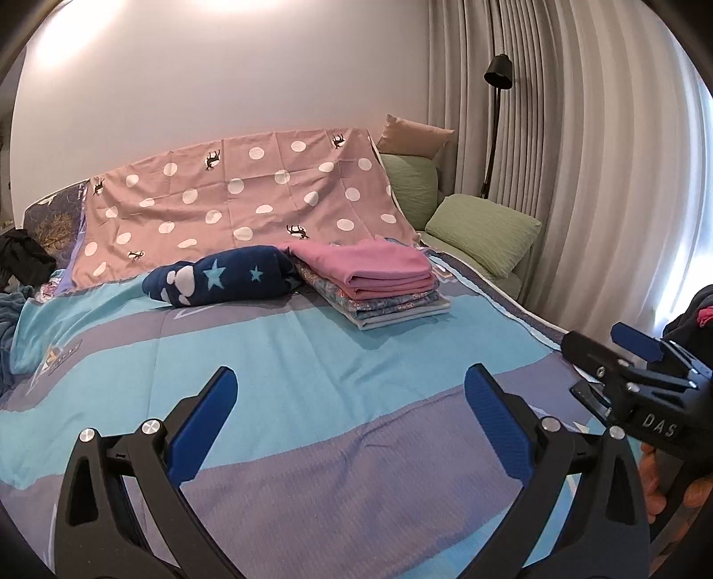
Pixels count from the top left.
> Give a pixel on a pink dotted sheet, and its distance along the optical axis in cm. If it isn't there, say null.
(250,201), 103.0 centimeters
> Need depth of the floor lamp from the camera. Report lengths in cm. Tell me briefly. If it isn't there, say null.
The z-distance from the camera to the floor lamp is 75.9 centimeters.
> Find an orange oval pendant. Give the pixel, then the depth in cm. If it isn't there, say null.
null
